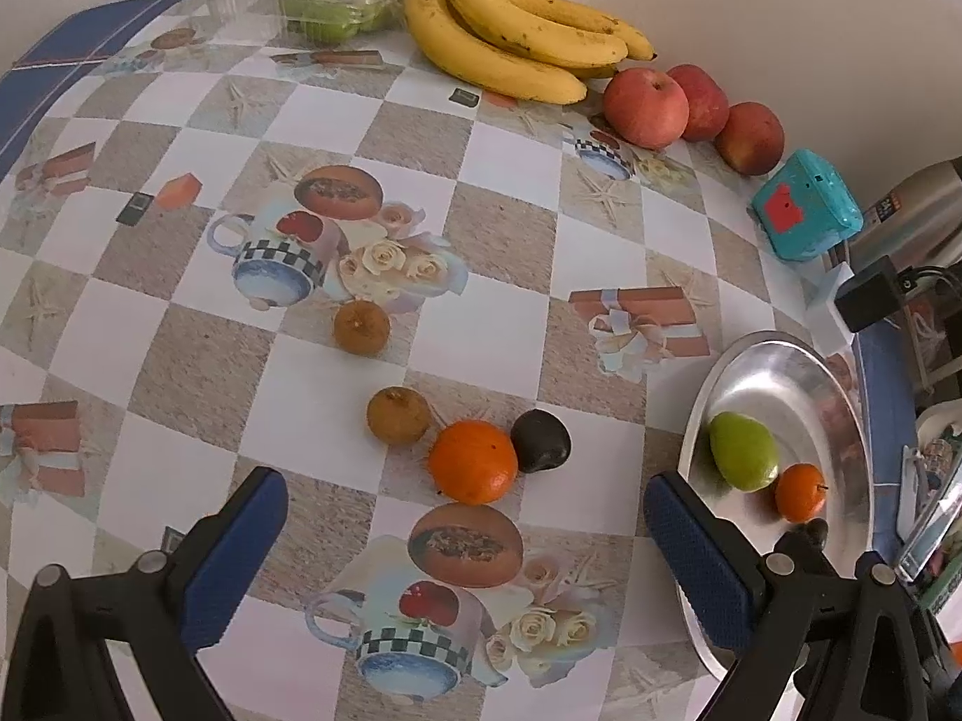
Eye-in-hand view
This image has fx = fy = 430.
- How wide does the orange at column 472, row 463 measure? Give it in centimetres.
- 3.6 cm.
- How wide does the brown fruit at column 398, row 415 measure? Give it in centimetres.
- 2.7 cm.
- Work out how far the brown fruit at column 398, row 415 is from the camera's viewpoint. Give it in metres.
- 0.174 m.
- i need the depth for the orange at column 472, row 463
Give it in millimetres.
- 166 mm.
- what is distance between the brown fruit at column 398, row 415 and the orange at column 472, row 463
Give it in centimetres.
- 3.6 cm.
